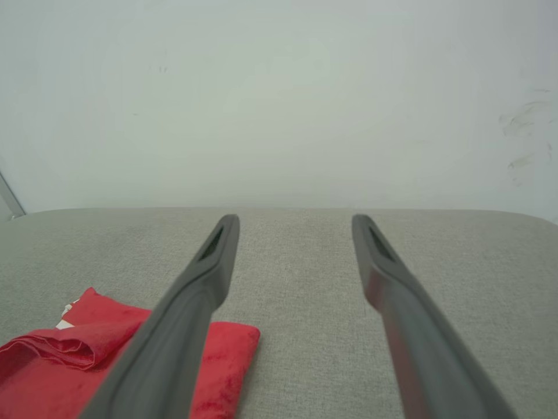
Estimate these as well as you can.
Q1. From where this photo was taken, how far away is the point at (343, 289)? Use mm. Digits only.
A1. 324

Q2. Which one is more in the foreground, the point at (487, 170) or the point at (49, 168)?
A2. point at (487, 170)

Q3. Can you tell me whether the point at (507, 73) or the point at (68, 193) is closer to the camera?
A3. point at (507, 73)

Q4. How far back from the lens is the point at (292, 400)? Use mm. Digits only.
A4. 232

Q5. How far does the point at (251, 404) lie from the point of view of this shot? Use mm. Digits only.
A5. 232

